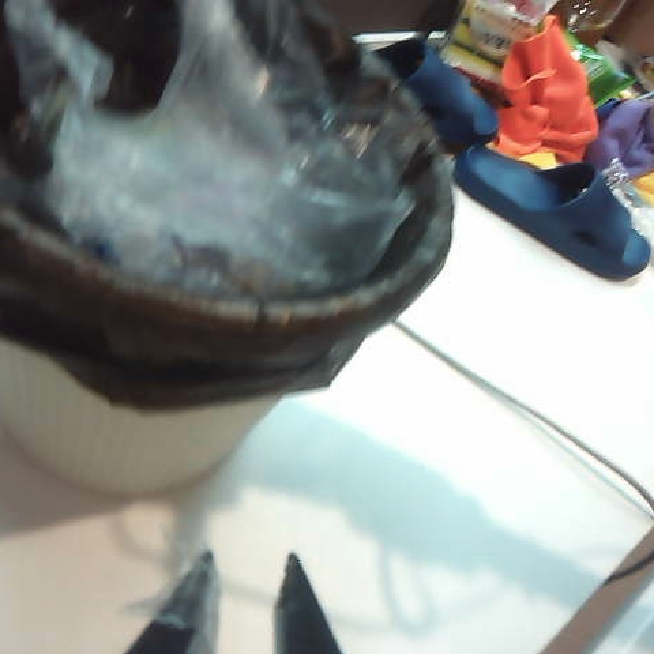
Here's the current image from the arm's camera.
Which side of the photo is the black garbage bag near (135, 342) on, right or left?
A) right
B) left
B
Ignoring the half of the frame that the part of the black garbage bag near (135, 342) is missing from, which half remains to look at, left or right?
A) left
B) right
A
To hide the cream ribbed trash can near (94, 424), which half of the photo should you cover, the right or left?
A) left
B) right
A
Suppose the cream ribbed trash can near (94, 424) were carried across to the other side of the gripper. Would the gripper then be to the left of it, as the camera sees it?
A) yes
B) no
A
